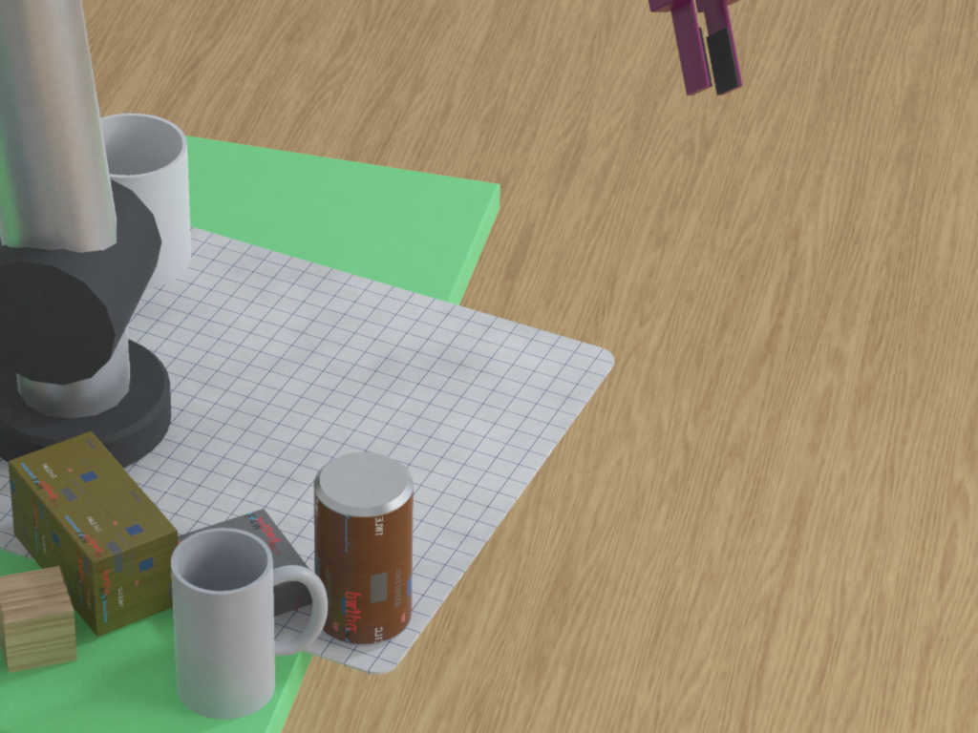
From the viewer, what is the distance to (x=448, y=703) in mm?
3344

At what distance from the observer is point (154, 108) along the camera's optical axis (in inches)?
165.57

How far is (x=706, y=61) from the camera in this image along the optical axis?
83.32 inches

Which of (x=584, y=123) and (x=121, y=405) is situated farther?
(x=584, y=123)

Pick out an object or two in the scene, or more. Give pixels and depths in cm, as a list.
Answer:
- box (94, 532): 221.2 cm
- mug (232, 621): 212.1 cm

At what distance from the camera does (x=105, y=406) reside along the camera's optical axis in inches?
93.17

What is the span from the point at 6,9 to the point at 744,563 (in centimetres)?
155.7

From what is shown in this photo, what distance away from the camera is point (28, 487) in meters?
2.25

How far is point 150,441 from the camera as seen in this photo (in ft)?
7.79

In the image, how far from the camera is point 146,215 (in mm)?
2350

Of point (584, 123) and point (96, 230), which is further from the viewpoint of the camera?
point (584, 123)

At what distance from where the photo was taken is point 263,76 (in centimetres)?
427.1

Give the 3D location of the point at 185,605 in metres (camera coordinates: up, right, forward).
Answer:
(-0.154, -0.195, 2.122)

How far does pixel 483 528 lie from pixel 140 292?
0.30 meters

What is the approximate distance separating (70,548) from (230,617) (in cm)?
15.7

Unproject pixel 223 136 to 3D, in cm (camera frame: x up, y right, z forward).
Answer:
(29.1, -33.6, 415.9)

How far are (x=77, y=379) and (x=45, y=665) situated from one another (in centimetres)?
21.9

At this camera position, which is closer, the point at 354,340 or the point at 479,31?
the point at 354,340
